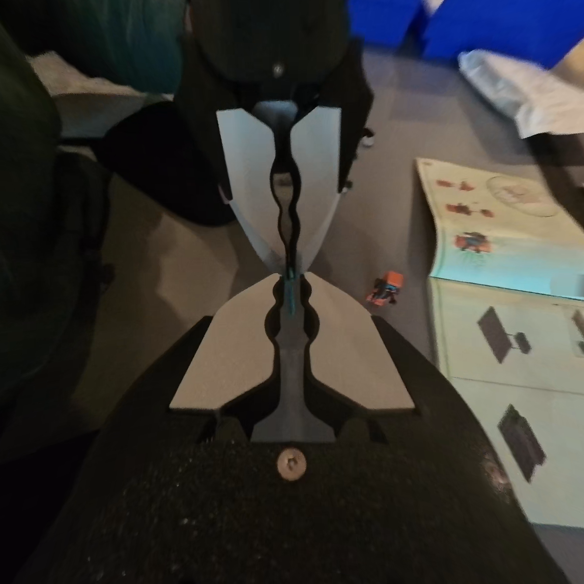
Check whether the point at (408, 48) lies at a greater depth than the point at (156, 59). (Y/N)
Y
The point at (101, 70): less than 0.1 metres from camera? (Y/N)
N
how far apart the point at (122, 250) and the point at (156, 59)
about 0.174 metres
Camera distance of the point at (106, 49)?
about 0.230 metres
From this vantage point, how far off is the point at (386, 317)?
about 0.240 metres
